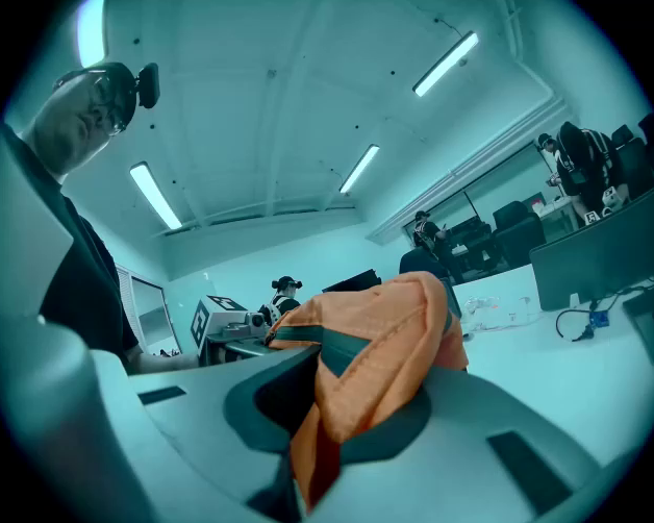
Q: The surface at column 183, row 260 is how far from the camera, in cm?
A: 248.9
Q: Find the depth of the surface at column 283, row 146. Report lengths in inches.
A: 82.9
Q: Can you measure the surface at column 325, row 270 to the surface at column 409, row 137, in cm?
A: 329.4
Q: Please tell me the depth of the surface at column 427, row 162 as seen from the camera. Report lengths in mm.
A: 2512
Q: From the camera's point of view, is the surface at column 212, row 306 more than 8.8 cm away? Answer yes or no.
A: yes
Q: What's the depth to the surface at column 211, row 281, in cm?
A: 255.7
